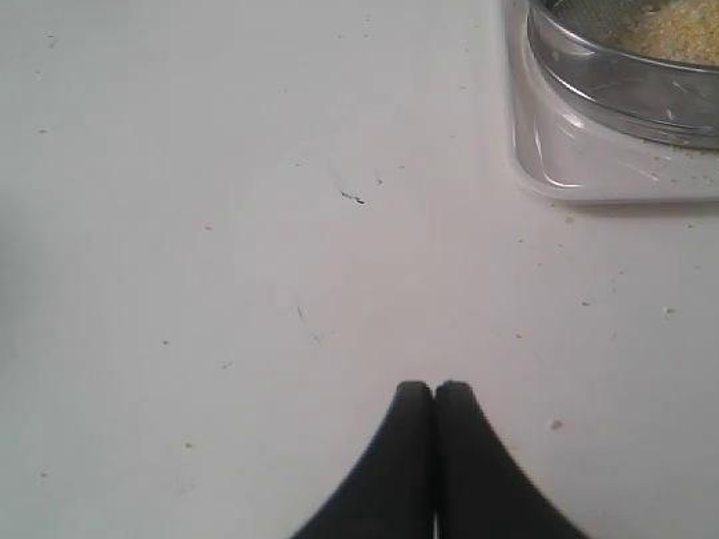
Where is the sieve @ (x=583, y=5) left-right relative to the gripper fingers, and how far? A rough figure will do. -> 10 centimeters right
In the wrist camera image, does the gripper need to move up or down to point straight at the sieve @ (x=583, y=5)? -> up
